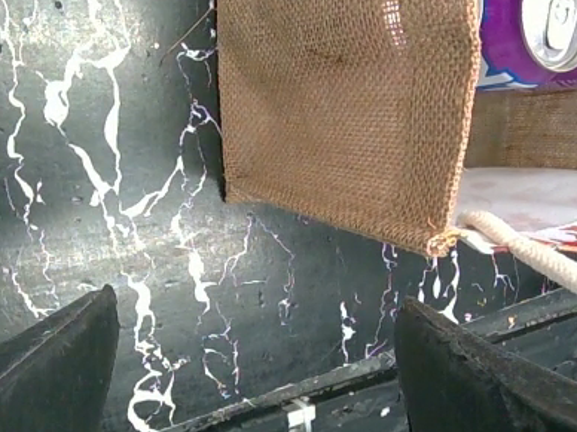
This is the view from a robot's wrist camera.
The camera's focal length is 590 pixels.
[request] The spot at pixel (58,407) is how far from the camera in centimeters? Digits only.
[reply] 10.3
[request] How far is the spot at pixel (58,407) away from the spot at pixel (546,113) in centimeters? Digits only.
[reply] 36.4
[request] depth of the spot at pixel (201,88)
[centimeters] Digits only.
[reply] 30.6
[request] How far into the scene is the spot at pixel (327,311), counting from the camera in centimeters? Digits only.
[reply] 36.9
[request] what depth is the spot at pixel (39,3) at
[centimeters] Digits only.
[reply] 26.2
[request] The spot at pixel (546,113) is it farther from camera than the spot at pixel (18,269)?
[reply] yes
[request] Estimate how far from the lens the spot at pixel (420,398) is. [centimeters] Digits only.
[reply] 12.3
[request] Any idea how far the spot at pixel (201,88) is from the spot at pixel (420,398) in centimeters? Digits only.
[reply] 22.4
